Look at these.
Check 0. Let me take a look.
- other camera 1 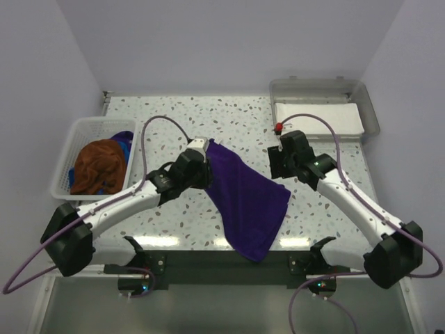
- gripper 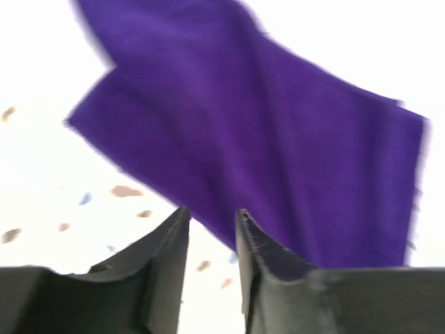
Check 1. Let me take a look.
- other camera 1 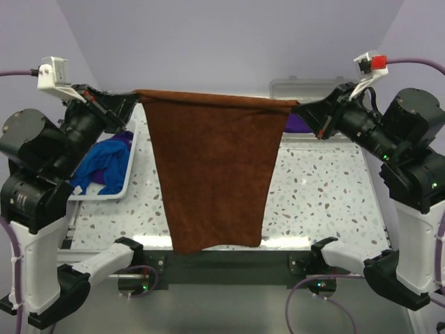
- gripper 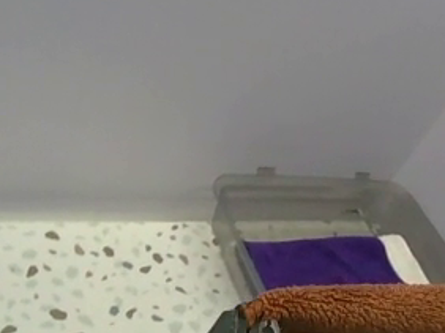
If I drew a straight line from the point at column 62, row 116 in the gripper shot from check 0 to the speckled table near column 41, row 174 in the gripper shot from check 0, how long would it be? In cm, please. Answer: 5.2
